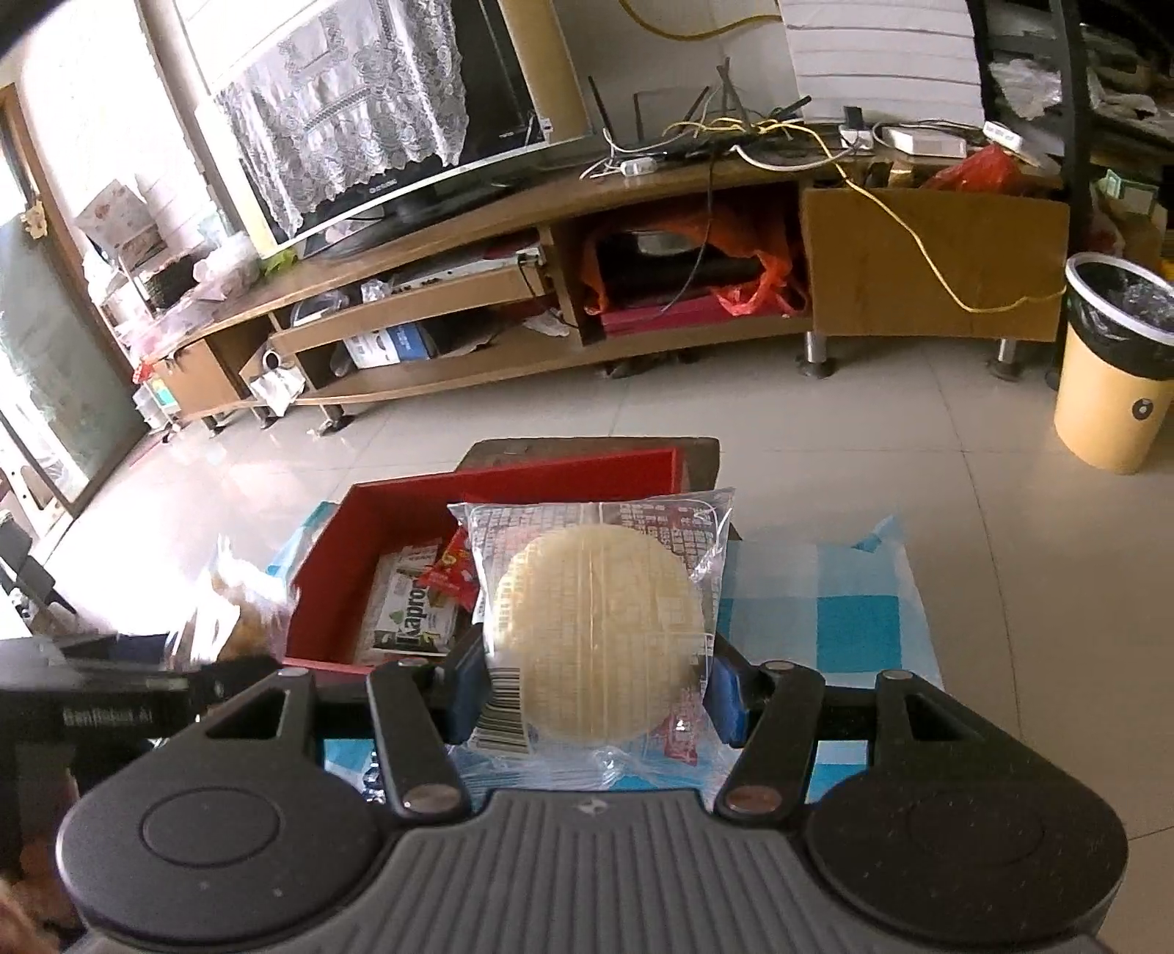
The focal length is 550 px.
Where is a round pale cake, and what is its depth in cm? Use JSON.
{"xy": [601, 621], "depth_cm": 11.8}
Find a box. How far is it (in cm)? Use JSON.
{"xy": [381, 518], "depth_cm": 46.0}
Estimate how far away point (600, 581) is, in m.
0.121
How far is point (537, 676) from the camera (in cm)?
11.5
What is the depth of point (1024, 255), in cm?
53.4
